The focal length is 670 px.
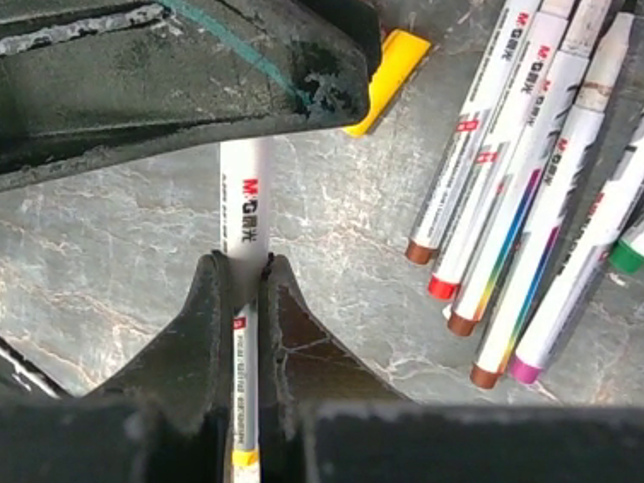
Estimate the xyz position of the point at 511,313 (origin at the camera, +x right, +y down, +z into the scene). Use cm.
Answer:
(6.2, 2.3, 22.9)

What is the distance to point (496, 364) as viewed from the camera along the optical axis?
23.5 centimetres

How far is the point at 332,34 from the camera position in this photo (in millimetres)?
101

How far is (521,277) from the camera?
0.738 feet

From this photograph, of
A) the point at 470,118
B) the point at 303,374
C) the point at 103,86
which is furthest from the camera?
the point at 470,118

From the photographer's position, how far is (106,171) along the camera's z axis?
307 mm

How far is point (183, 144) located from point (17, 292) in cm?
28.5

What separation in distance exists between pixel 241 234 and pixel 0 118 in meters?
0.051

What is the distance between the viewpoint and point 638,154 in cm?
20.2

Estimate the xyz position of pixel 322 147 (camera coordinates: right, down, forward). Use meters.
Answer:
(0.000, -0.036, 0.256)

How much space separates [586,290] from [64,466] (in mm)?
216

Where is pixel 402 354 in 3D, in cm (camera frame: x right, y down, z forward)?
(3.0, 4.2, 25.9)

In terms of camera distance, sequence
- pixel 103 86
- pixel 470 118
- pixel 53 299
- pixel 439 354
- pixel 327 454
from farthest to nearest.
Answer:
1. pixel 53 299
2. pixel 439 354
3. pixel 470 118
4. pixel 103 86
5. pixel 327 454

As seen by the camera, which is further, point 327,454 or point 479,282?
point 479,282

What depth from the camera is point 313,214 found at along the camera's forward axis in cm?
26.4

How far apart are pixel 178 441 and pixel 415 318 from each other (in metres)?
0.218

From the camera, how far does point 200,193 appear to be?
0.937 feet

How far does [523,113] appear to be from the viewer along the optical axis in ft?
0.702

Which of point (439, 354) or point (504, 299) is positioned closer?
point (504, 299)

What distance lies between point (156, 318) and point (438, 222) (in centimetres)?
14.8

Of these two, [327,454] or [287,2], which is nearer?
[327,454]

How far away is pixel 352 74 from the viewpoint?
10.3 cm

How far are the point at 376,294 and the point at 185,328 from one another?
16.5 centimetres
